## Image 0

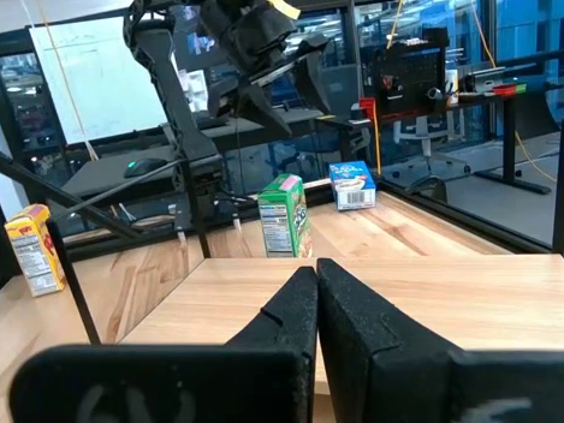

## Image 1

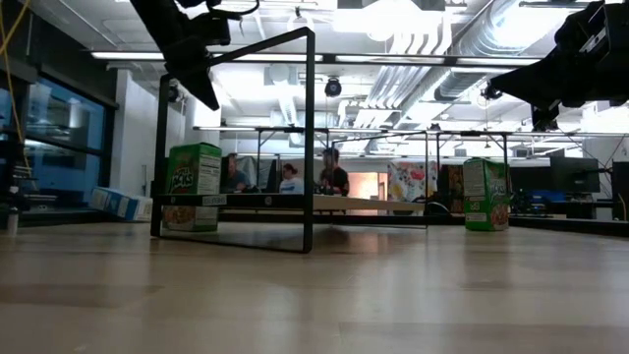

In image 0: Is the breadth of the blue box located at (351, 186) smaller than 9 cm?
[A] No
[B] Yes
B

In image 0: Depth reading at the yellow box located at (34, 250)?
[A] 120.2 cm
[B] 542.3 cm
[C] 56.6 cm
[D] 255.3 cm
C

